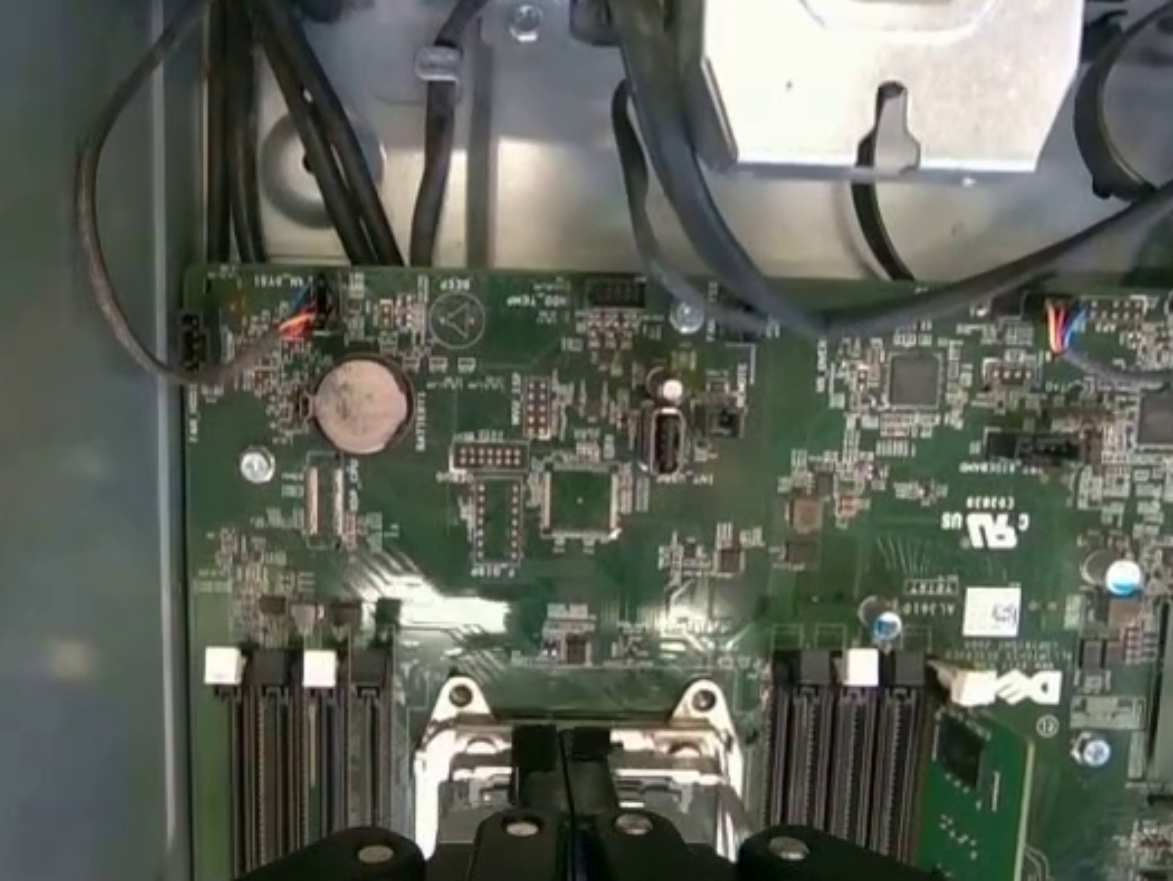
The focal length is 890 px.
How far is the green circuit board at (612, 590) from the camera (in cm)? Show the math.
Real span ≈ 22.5 cm
Edges: (188, 570), (1161, 618)
Apparent span = √((1161 − 188)² + (618 − 570)²) = 974 px
Depth = focal length × real span ÷ apparent span = 890 × 22.5 ÷ 974 = 20.6 cm
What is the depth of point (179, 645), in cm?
20.0
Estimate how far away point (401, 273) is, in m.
0.194
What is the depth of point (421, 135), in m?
0.207
